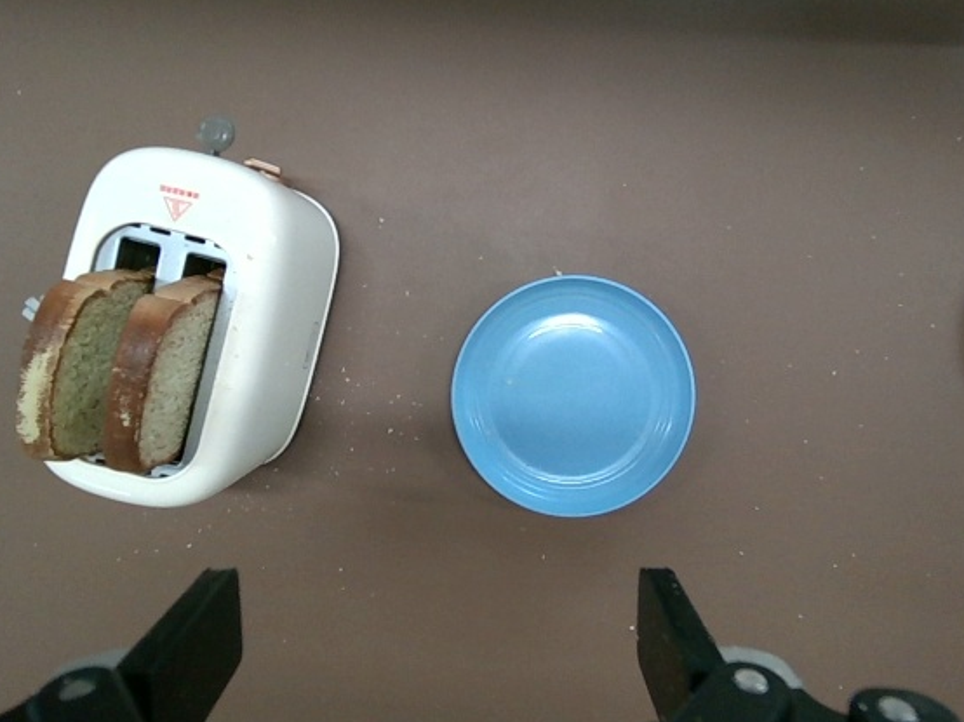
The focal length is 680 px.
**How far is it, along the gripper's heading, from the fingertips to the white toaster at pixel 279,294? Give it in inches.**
Close to 10.4 in.

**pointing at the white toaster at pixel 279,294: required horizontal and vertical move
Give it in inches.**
Approximately 4.7 in to the left and 2.4 in up.

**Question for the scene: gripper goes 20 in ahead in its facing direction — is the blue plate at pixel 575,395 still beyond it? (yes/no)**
No

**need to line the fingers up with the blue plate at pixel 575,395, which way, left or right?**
Right, no doubt.

